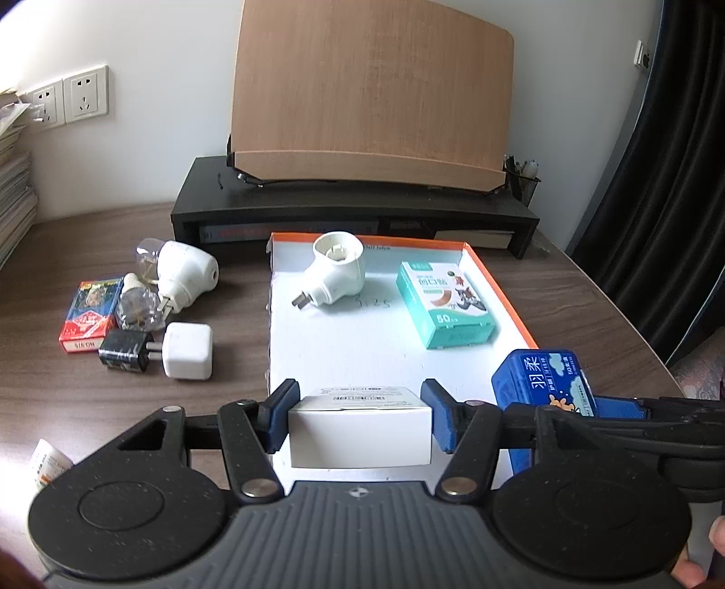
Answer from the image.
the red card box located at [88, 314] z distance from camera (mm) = 248
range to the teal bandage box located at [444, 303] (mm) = 315
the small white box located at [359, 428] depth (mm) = 120
